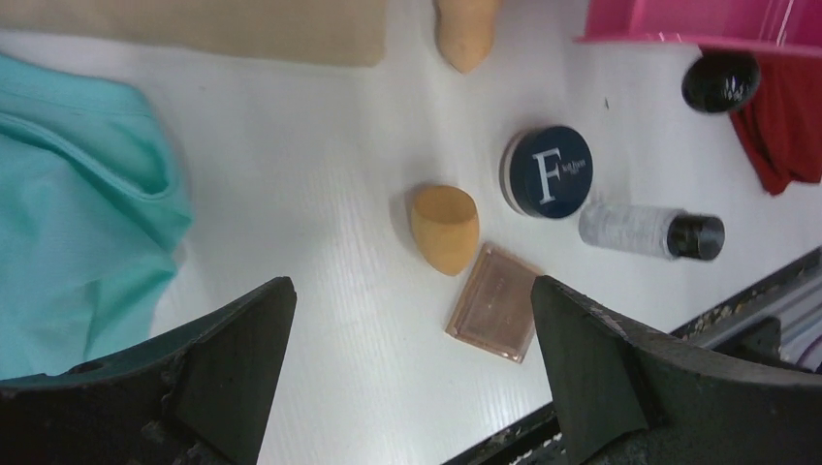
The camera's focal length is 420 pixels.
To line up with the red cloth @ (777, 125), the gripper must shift right.
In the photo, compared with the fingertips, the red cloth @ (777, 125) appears higher.
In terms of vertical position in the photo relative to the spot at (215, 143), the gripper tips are further down.
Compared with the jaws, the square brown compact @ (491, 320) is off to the right.
